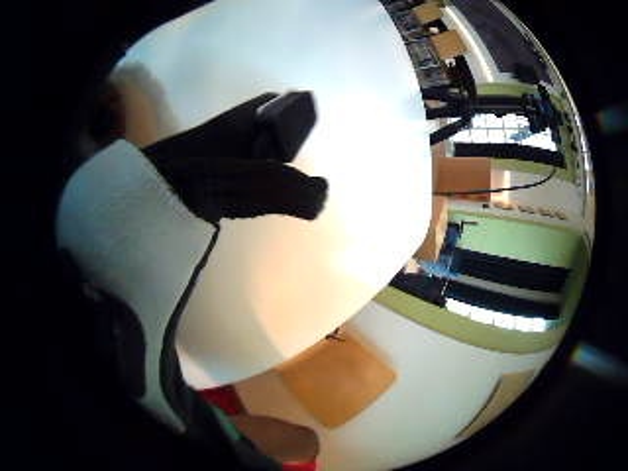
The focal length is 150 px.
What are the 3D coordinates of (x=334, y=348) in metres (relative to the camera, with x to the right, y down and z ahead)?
(0.065, 0.505, 0.498)

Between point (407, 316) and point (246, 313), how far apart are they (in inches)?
43.97

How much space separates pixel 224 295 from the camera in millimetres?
60

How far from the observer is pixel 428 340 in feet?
1.929

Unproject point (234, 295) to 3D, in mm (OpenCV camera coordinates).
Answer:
(-42, 34, 63)

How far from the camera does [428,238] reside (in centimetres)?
126.3

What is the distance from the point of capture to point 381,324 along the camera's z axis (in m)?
0.774

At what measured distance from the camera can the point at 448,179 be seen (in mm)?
2076

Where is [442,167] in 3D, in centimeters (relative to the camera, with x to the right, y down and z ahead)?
(224.8, -106.9, 205.8)

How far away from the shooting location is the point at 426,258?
55.89 inches

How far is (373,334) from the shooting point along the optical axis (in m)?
0.727

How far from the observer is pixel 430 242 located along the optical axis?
4.170ft

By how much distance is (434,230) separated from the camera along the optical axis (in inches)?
46.62
